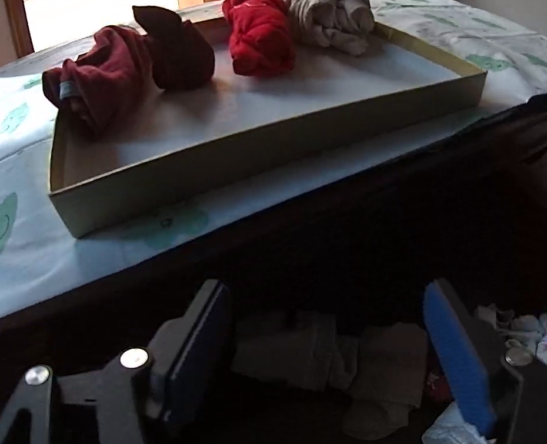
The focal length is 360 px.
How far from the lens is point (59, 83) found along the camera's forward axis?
19.5 centimetres

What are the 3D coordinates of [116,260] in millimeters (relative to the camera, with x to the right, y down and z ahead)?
(-69, 17, 147)

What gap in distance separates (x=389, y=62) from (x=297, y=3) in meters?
0.105

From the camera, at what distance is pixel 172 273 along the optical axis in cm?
15.0

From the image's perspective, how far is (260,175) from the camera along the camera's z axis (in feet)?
0.594

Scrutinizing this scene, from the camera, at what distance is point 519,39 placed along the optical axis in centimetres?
38.9

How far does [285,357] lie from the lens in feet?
0.760

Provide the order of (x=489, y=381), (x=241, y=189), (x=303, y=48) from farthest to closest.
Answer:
(x=303, y=48)
(x=241, y=189)
(x=489, y=381)

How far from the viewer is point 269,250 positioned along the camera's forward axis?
0.171 metres

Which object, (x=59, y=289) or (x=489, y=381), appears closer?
(x=489, y=381)

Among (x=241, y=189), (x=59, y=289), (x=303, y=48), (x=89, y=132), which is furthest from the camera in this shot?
(x=303, y=48)

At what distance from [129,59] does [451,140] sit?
0.233m

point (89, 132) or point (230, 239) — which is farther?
point (89, 132)

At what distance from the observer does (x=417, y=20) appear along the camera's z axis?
414mm

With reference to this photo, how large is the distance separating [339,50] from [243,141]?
206 millimetres

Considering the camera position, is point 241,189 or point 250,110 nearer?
point 241,189

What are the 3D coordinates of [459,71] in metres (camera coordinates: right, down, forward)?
(0.143, -0.118, 0.236)

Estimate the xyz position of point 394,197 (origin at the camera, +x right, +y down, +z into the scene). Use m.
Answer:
(0.069, -0.013, 0.196)

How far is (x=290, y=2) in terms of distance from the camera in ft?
1.004

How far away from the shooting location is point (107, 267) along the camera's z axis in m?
0.144

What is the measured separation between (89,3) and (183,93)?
8.230 feet

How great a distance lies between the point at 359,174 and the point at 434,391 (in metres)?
0.160

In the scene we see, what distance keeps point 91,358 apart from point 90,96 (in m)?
0.150
